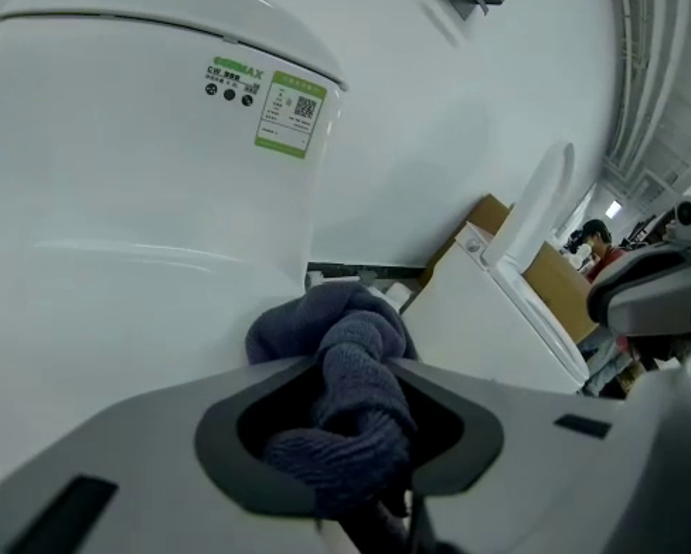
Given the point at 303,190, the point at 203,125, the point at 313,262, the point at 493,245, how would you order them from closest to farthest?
the point at 203,125
the point at 303,190
the point at 493,245
the point at 313,262

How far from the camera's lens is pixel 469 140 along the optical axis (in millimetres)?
642

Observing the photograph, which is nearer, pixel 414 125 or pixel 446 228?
pixel 414 125

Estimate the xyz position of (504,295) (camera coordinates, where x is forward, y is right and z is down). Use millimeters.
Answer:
(575, 494, 65)

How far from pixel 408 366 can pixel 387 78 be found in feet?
2.01

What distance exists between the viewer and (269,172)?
0.19 metres

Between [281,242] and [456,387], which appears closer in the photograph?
[456,387]

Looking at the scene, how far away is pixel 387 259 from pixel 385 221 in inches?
10.21

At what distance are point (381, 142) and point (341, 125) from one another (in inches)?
5.43

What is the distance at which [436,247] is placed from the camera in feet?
3.75

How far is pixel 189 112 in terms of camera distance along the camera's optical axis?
0.12m

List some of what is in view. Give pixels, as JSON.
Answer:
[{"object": "cistern", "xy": [135, 139]}, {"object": "cloth", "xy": [347, 388]}]

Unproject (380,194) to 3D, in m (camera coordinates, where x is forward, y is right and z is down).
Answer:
(0.696, 0.120, -0.283)

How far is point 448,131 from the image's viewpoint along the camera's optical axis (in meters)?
0.58

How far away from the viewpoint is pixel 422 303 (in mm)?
850

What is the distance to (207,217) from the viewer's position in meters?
0.19

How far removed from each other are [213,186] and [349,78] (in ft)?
1.44

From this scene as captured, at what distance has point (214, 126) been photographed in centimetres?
14.2
